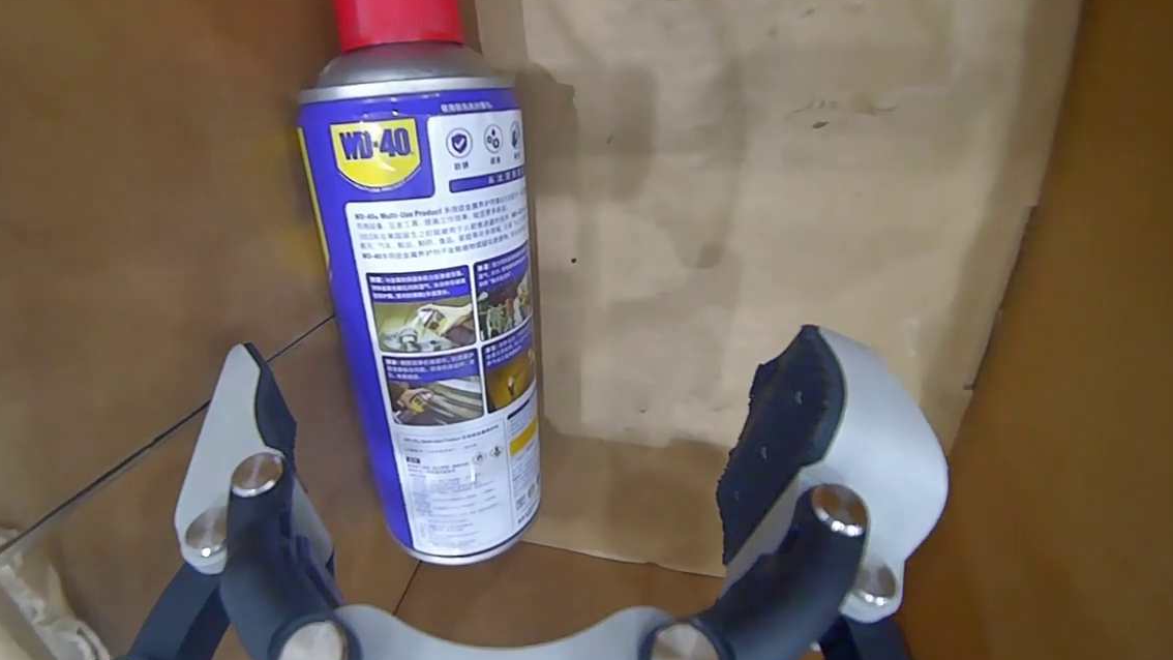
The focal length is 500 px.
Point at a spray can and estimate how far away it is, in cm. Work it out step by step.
Location: (435, 258)
Edge pixels: (326, 259), (531, 223)
Span in pixels = sqrt((531 - 326)**2 + (259 - 223)**2) = 208 px
Real span ~ 5.9 cm
Depth = focal length * real span / span in pixels = 500 * 5.9 / 208 = 14.2 cm
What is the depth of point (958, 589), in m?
0.164
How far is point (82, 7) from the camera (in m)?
0.085
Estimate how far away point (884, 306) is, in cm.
16.1
